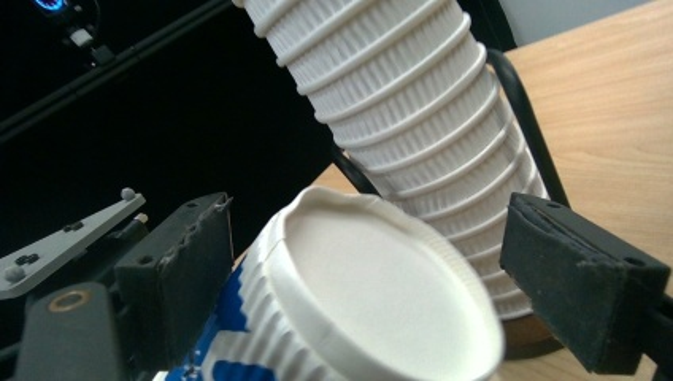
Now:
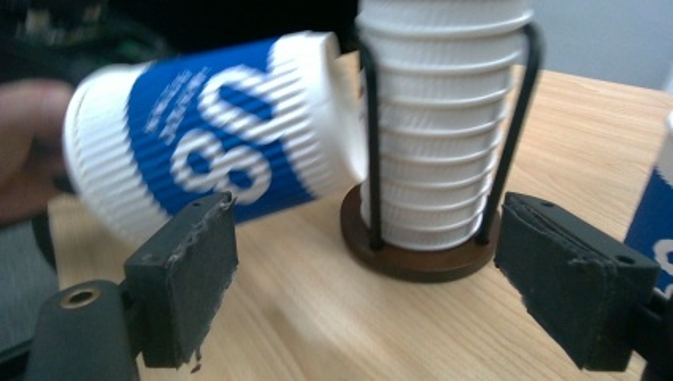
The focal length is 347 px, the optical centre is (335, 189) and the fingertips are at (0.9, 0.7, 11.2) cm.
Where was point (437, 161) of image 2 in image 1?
[466, 205]
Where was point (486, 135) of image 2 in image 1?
[506, 145]
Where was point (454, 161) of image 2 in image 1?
[486, 191]
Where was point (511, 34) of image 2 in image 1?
[461, 43]
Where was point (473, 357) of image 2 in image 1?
out of view
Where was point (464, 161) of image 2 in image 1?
[496, 185]
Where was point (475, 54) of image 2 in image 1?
[433, 87]
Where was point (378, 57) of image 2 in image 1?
[336, 145]
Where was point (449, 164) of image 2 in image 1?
[483, 197]
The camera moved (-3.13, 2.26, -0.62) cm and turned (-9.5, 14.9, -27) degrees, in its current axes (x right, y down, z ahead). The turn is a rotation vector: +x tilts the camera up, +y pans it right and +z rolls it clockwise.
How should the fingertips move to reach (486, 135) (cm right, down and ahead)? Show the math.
Same point in image 1: (506, 145)
Lens distortion: small
Corrected for the turn = (506, 145) rotated by (9.5, -14.9, 27) degrees = (423, 151)
Shift in x = 423 - 486 = -63 px
Pixels from centre = 423 - 335 = 88 px
Depth = (focal length * move right - pixels from centre * move ahead) / shift = (347 * (-3.13) - 88 * (-0.62)) / (-63) = (-1086.11 - (-54.56)) / (-63) = -1031.55 / (-63) = 16.4 cm
Right of the camera = (x - centre x) * depth / focal length = (486 - 335) * 16.4 / 347 = 7.1 cm
Down from the camera = (y - centre y) * depth / focal length = (135 - 189) * 16.4 / 347 = -2.6 cm
From the fingertips = (right, down, depth) - fingertips = (7.1, -2.6, 16.4) - (0.9, 0.7, 11.2) = (6.2, -3.3, 5.2) cm
Would the fingertips close on that exact spot? no
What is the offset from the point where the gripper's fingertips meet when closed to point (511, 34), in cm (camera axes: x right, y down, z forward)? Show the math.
Same point in image 1: (461, 43)
Lens distortion: small
Corrected for the turn = (461, 43) rotated by (9.5, -14.9, 27) degrees = (438, 41)
Shift in x = 438 - 511 = -73 px
Pixels from centre = 438 - 335 = 103 px
Depth = (focal length * move right - pixels from centre * move ahead) / shift = (347 * (-3.13) - 103 * (-0.62)) / (-73) = (-1086.11 - (-63.86)) / (-73) = -1022.25 / (-73) = 14.0 cm
Right of the camera = (x - centre x) * depth / focal length = (511 - 335) * 14.0 / 347 = 7.1 cm
Down from the camera = (y - centre y) * depth / focal length = (34 - 189) * 14.0 / 347 = -6.3 cm
From the fingertips = (right, down, depth) - fingertips = (7.1, -6.3, 14.0) - (0.9, 0.7, 11.2) = (6.2, -7.0, 2.8) cm
Would the fingertips close on that exact spot? no
